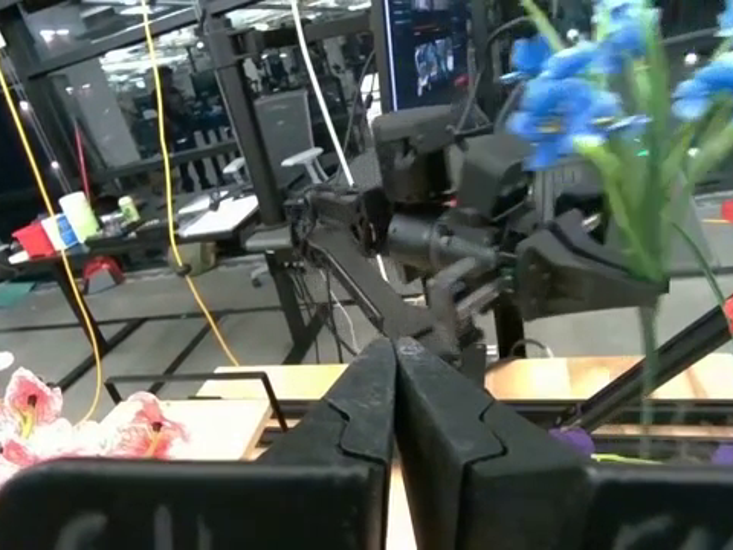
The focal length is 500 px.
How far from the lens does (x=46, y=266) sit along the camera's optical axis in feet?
7.089

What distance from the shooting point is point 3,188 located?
3.615 m

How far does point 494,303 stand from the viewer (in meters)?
0.326

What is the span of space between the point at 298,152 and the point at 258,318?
1.002 metres

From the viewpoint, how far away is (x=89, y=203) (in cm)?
217.9

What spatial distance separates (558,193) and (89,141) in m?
3.950

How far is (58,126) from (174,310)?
1683mm

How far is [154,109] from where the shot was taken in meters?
3.410

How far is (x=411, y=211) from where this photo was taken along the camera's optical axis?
41.7 cm

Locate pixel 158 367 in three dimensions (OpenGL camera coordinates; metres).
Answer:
(-1.137, -0.504, -2.610)

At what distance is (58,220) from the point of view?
2.135 meters

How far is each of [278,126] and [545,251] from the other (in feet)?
8.939

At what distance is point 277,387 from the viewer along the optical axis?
0.741 m

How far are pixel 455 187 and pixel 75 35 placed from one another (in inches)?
151.81

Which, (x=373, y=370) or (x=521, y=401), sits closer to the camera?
(x=373, y=370)

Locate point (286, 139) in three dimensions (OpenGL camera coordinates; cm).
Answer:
(-47.0, 78.6, -285.7)

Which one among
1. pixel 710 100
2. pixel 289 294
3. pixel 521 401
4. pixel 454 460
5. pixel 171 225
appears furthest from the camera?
pixel 289 294

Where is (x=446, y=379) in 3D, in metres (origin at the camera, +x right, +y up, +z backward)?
(0.013, -0.018, -0.084)

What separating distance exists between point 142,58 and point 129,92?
26.2 cm

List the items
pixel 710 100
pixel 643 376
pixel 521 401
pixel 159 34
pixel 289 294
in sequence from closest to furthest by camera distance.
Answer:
pixel 710 100 < pixel 643 376 < pixel 521 401 < pixel 289 294 < pixel 159 34

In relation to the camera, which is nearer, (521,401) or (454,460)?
(454,460)

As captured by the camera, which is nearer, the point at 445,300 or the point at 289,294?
the point at 445,300

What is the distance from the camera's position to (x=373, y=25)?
81.6cm
